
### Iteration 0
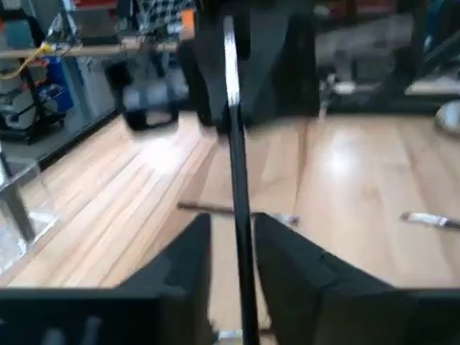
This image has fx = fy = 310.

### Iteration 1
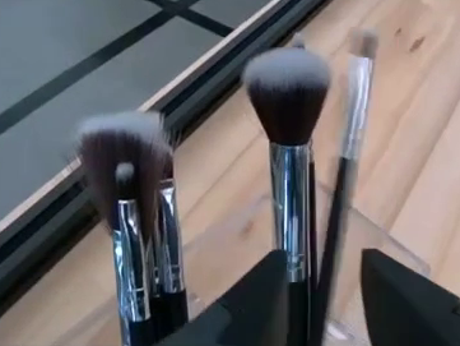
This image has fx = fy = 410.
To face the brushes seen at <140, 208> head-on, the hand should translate 1.9 inches to the left and 0.7 inches up.
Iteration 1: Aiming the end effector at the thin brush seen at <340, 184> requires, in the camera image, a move up.
